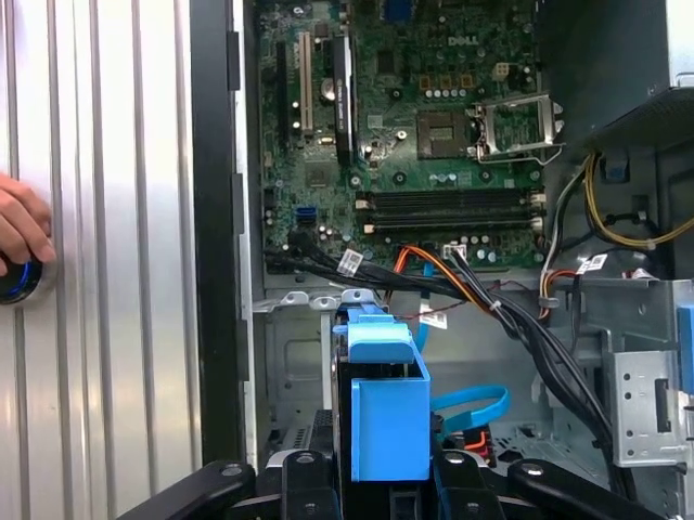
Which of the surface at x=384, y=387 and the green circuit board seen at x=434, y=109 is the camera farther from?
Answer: The green circuit board seen at x=434, y=109
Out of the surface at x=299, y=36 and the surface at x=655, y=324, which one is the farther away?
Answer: The surface at x=299, y=36
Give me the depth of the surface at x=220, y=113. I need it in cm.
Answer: About 21.9 cm
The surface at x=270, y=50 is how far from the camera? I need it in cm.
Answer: About 37.8 cm
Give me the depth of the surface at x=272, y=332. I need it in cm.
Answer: About 38.7 cm
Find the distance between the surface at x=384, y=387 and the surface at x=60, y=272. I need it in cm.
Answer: About 39.5 cm
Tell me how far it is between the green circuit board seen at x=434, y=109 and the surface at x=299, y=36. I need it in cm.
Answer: About 13.3 cm
